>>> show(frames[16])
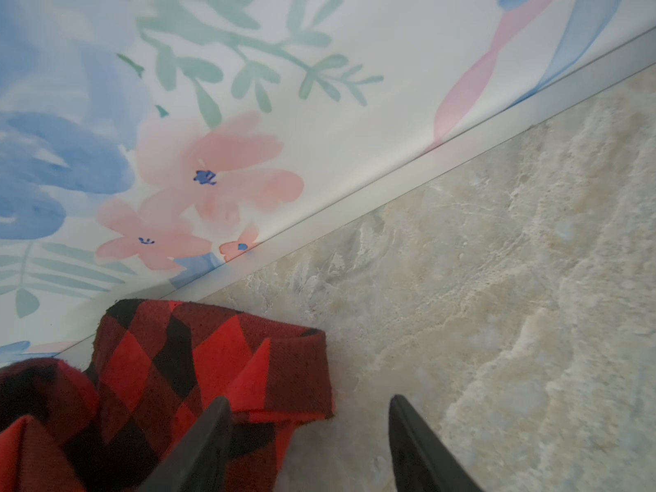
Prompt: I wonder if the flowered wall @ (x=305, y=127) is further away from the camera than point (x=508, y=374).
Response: Yep.

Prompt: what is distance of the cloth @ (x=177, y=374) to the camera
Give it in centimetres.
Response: ~15.0 centimetres.

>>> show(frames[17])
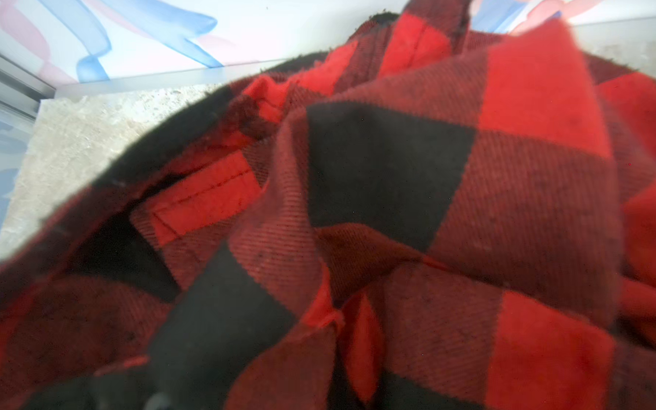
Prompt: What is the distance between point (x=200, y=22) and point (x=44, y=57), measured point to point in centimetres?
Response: ~15.1 centimetres.

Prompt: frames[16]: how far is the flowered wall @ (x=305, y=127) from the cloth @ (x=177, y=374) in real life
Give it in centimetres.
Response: ~15.1 centimetres.

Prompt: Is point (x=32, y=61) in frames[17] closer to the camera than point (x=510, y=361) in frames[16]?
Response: Nope.

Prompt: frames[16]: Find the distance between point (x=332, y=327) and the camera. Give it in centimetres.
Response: ~16.0 centimetres.

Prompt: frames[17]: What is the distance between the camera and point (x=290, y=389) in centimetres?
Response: ~5.2 centimetres.

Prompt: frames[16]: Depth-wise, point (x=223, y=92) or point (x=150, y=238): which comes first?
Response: Point (x=223, y=92).

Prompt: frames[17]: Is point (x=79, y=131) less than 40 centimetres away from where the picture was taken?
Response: Yep.

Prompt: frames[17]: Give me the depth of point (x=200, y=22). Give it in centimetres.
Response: ~16.6 centimetres.

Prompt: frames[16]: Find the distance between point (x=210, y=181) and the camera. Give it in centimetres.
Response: ~16.4 centimetres.

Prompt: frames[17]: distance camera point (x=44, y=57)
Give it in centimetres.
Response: ~19.5 centimetres.

